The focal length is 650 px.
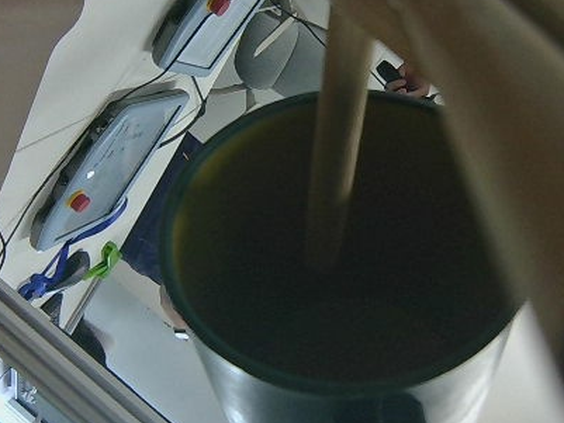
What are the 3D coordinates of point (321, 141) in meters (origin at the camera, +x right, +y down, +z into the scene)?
(0.009, -0.015, 0.142)

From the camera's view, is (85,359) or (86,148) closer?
(85,359)

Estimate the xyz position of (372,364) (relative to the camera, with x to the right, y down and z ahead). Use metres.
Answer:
(0.025, 0.042, 0.181)

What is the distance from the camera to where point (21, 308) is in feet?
2.233

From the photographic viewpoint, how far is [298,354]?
0.185 m

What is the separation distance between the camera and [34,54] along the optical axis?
50.0 centimetres

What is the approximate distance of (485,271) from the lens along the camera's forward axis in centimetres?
16.0

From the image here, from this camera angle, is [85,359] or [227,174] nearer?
[227,174]

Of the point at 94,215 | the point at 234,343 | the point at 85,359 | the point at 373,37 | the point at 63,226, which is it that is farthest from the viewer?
the point at 94,215

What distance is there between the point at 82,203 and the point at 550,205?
1.016m

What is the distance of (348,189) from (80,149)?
2.940 ft

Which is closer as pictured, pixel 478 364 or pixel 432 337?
pixel 478 364

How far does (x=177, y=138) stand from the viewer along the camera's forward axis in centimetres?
139.5

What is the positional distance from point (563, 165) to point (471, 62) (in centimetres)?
2.1

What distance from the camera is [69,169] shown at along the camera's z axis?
3.278ft

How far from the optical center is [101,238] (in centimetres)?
148.5

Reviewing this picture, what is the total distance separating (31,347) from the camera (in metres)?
0.671

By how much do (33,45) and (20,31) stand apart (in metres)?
0.026

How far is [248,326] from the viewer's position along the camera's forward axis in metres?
0.181

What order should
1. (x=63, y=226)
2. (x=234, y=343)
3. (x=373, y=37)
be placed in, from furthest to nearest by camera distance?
(x=63, y=226)
(x=234, y=343)
(x=373, y=37)

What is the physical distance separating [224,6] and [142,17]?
0.112 metres

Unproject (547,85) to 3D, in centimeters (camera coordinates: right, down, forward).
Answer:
(2.9, -1.4, 6.9)

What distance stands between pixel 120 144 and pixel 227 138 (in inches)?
36.24
